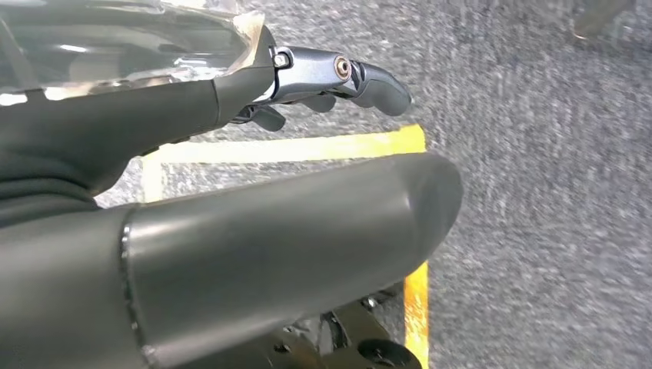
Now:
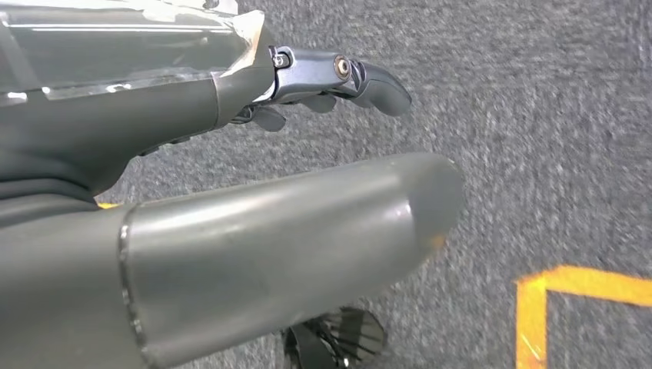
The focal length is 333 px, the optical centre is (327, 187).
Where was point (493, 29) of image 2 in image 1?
out of view
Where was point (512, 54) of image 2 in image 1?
out of view
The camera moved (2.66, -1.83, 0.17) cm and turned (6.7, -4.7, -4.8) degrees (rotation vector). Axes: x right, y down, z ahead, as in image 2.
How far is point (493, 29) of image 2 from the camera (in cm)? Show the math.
Same point in image 1: out of view, so can't triangulate
Depth by eye ≈ 66.5 cm
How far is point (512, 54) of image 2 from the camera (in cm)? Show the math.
Same point in image 1: out of view, so can't triangulate
Depth by eye ≈ 65.3 cm
